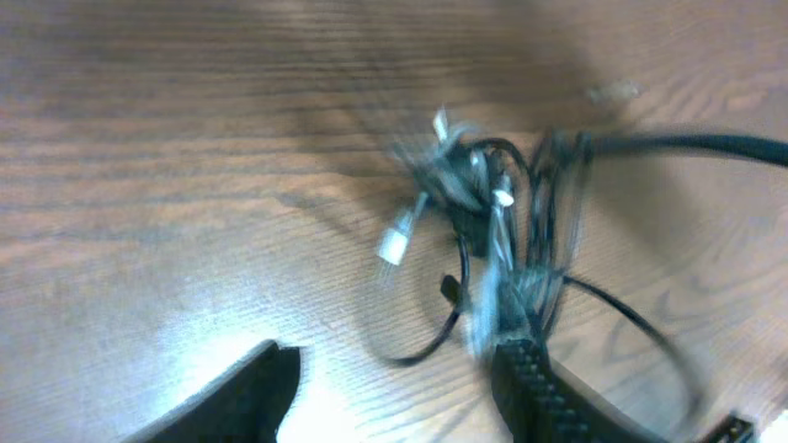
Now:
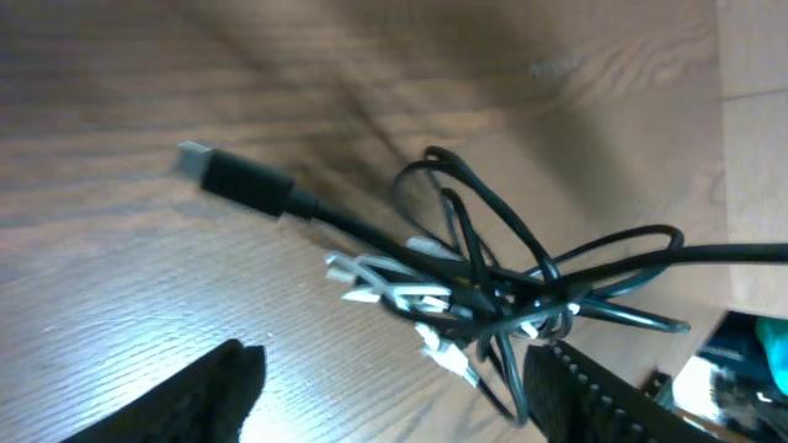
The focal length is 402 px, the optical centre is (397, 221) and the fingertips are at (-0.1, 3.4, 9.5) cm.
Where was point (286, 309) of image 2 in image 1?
[355, 290]
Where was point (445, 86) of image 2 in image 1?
[497, 108]
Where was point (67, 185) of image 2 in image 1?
[208, 174]
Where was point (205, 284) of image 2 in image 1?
[294, 261]
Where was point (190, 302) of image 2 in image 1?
[282, 273]
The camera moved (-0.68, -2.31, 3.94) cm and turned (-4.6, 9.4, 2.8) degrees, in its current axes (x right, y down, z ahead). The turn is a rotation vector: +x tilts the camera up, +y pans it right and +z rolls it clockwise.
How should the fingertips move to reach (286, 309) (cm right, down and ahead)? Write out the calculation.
In image 1: (355, 290)
Lens distortion: small
With the camera's turn undone = (355, 290) rotated by (4.6, -9.4, -2.8) degrees = (290, 262)
Parallax in y = 262 - 309 = -47 px
Pixels from centre = 262 - 221 = 41 px
Depth = (focal length * move down - pixels from centre * move ahead) / parallax = (402 * (-2.31) - 41 * 3.94) / (-47) = (-928.62 - 161.54) / (-47) = -1090.16 / (-47) = 23.2 cm
Right of the camera = (x - centre x) * depth / focal length = (286 - 397) * 23.2 / 402 = -6.4 cm
Down from the camera = (y - centre y) * depth / focal length = (309 - 221) * 23.2 / 402 = 5.1 cm
From the fingertips = (right, down, depth) - fingertips = (-6.4, 5.1, 23.2) - (-0.1, 3.4, 9.5) = (-6.3, 1.7, 13.7) cm
Between the fingers? no
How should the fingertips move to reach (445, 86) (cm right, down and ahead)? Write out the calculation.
In image 1: (497, 108)
Lens distortion: small, but the parallax is too slight for a reliable depth
Depth by eye ~ 29.8 cm
Right of the camera = (x - centre x) * depth / focal length = (445 - 397) * 29.8 / 402 = 3.6 cm
Down from the camera = (y - centre y) * depth / focal length = (86 - 221) * 29.8 / 402 = -10.0 cm
From the fingertips = (right, down, depth) - fingertips = (3.6, -10.0, 29.8) - (-0.1, 3.4, 9.5) = (3.7, -13.4, 20.3) cm
Between the fingers? no
